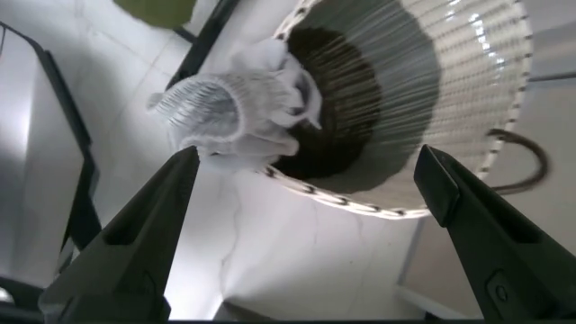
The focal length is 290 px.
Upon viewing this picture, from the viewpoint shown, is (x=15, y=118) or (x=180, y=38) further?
(x=180, y=38)

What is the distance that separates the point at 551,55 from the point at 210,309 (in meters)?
1.361

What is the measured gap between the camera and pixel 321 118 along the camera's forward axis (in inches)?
30.52

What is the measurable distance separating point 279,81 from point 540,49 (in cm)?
125.4

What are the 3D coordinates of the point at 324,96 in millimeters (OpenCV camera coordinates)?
(103, -169, 771)

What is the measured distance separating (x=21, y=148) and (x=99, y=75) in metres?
0.293

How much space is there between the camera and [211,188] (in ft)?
2.254

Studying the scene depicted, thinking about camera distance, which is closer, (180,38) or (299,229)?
(180,38)

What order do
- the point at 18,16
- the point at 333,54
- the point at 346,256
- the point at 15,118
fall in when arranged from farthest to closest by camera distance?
the point at 346,256, the point at 333,54, the point at 18,16, the point at 15,118

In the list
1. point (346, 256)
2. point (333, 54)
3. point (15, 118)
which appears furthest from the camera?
point (346, 256)

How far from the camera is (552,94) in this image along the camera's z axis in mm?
910

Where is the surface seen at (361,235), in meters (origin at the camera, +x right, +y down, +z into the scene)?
(0.236, 0.233, 0.905)

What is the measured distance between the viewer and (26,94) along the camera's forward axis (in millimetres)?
331

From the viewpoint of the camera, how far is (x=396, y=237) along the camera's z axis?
0.975 m

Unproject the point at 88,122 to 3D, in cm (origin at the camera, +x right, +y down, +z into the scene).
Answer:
(-39.0, -7.5, 57.1)

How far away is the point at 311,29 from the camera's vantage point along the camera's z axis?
0.626 meters

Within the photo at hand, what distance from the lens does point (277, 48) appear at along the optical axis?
0.879 feet

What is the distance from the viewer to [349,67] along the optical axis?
2.365 feet

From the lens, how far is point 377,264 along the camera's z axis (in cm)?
94.4

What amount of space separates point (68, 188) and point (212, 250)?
15.30 inches

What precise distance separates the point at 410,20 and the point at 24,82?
0.608m

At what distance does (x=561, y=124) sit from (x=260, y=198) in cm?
91.2

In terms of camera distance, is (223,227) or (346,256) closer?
(223,227)
